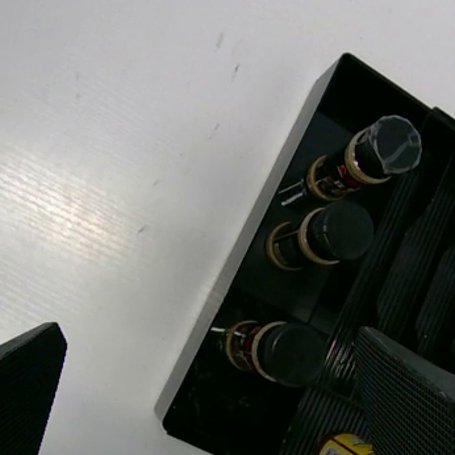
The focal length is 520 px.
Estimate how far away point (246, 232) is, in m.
0.424
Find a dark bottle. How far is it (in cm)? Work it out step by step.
Pixel: (335, 232)
Opposite edges: (313, 211), (326, 265)
Size in pixels = √((326 - 313)² + (265 - 211)²) = 56 px
Physical size ≈ 3.8 cm
Depth = focal length · physical size / size in pixels = 520 · 3.8 / 56 = 35.3 cm
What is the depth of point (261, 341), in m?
0.327
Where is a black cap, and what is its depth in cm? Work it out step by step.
Pixel: (291, 350)
Opposite edges: (258, 355), (324, 355)
Size in pixels = 324 - 258 = 66 px
Physical size ≈ 4.1 cm
Depth = focal length · physical size / size in pixels = 520 · 4.1 / 66 = 32.3 cm
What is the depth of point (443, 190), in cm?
46.5
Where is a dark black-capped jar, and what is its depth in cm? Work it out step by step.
Pixel: (384, 151)
Opposite edges: (351, 138), (374, 183)
Size in pixels = √((374 - 351)² + (183 - 138)²) = 51 px
Physical size ≈ 3.5 cm
Depth = focal length · physical size / size in pixels = 520 · 3.5 / 51 = 35.7 cm
